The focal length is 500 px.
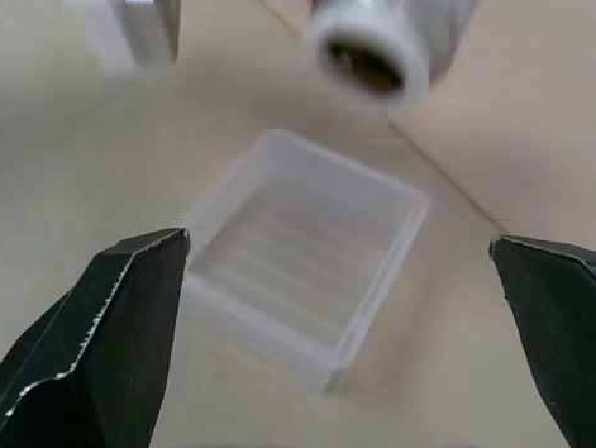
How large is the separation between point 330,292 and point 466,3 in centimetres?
16.4

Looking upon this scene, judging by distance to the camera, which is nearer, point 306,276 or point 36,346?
point 36,346

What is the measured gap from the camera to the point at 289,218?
31.1 cm

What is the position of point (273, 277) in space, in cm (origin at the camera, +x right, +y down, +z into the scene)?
(-1.3, 3.0, 28.3)

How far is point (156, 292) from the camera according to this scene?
0.273 ft

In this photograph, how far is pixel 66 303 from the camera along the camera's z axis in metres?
0.07

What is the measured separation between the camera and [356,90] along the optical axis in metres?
0.20

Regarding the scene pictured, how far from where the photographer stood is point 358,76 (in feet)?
0.62

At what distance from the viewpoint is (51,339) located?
0.06 metres

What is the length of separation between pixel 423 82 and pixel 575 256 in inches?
4.59

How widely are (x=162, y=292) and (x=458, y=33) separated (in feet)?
0.50

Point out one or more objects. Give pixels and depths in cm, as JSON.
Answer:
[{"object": "box", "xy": [308, 258], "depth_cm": 29.4}]

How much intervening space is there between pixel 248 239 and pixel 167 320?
20.8 centimetres

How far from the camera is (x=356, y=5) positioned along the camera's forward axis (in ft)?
0.53

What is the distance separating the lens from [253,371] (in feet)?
0.82

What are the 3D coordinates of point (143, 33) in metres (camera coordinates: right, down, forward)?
(-0.053, -0.066, 0.168)
